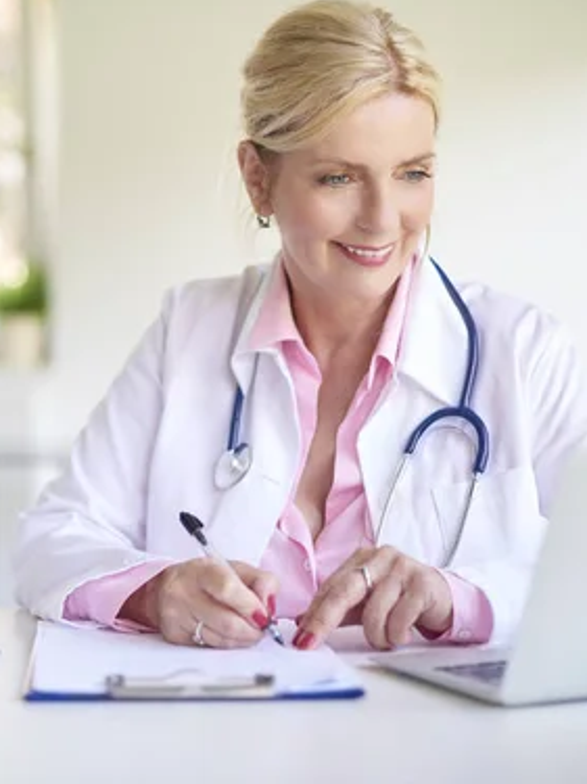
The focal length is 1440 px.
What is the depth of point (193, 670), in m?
1.148
